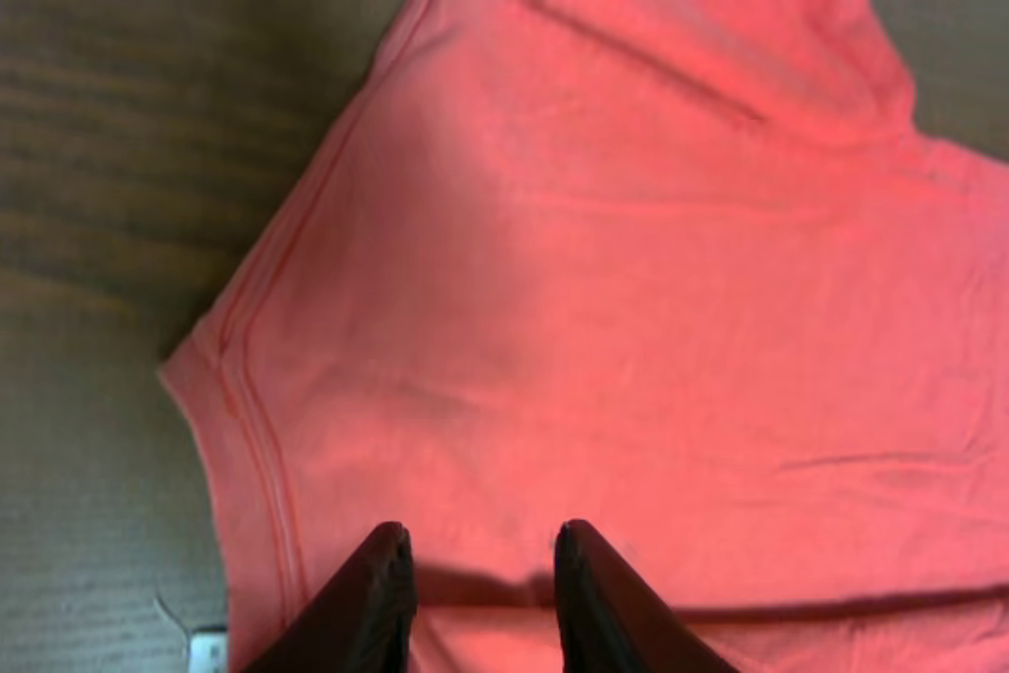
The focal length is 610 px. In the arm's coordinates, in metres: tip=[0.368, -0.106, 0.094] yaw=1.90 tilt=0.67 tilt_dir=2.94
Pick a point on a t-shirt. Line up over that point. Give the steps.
T-shirt: at (636, 298)
Spot straight below the gripper: (359, 478)
Gap right in the image ≈ 0.103 m
Gap up in the image ≈ 0.064 m
Image right, in the arm's axes = (cos(yaw), sin(yaw)) = (cos(1.90), sin(1.90)) = (-0.323, 0.946)
Image up, in the arm's axes = (-sin(yaw), cos(yaw)) = (-0.946, -0.323)
Move = gap right * image right + gap up * image up = 0.103 * (-0.323, 0.946) + 0.064 * (-0.946, -0.323) = (-0.094, 0.077) m
Target = tip + move = (0.368, -0.106) + (-0.094, 0.077) = (0.274, -0.029) m
Distance to move = sqrt((-0.094)^2 + 0.077^2) = 0.122 m
Lined up before moving (within 0.02 m)? 0.122 >= 0.02, so no
